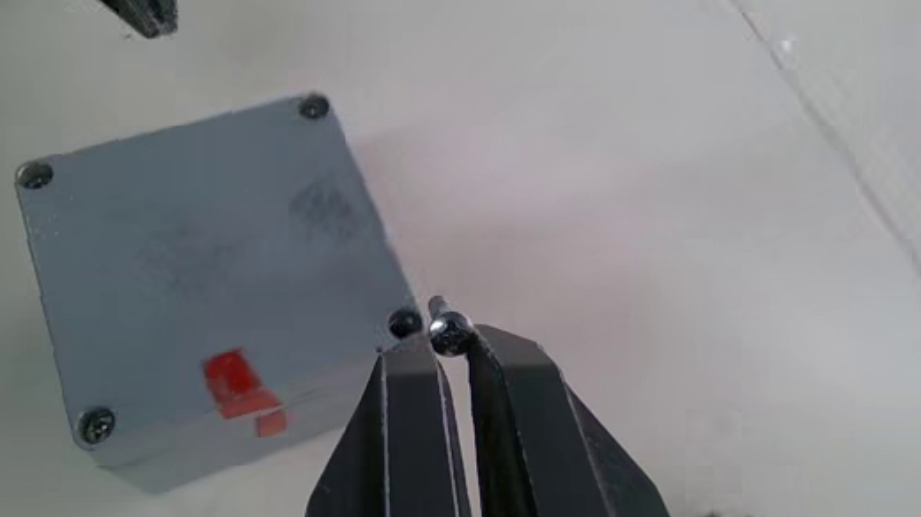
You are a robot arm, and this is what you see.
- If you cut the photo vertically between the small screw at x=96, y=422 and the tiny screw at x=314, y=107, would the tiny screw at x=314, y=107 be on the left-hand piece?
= no
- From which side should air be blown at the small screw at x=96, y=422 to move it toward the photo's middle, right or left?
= left
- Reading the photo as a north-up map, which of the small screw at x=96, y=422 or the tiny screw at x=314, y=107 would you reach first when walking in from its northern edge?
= the tiny screw
